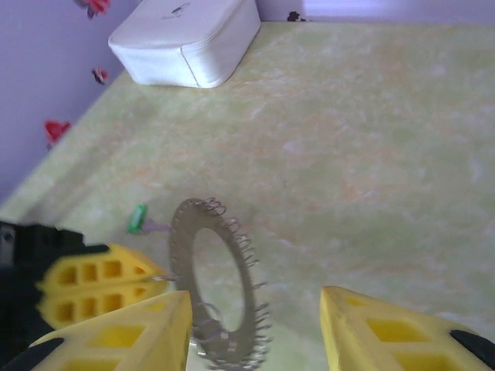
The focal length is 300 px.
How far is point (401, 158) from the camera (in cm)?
38.5
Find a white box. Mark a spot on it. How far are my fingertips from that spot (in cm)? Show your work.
Where the fingertips would meet: pixel (255, 303), depth ≈ 9.3 cm
White box: pixel (193, 42), depth ≈ 50.3 cm
Ahead = object depth - fingertip depth = 50.3 - 9.3 = 41.0 cm
Right of the fingertips ≈ -9.6 cm
Down from the fingertips ≈ -27.7 cm
Total distance = √(ahead² + right² + down²) = √(41.0² + (-9.6)² + (-27.7)²) = 50.4 cm
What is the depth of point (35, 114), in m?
0.650
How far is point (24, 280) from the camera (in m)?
0.162
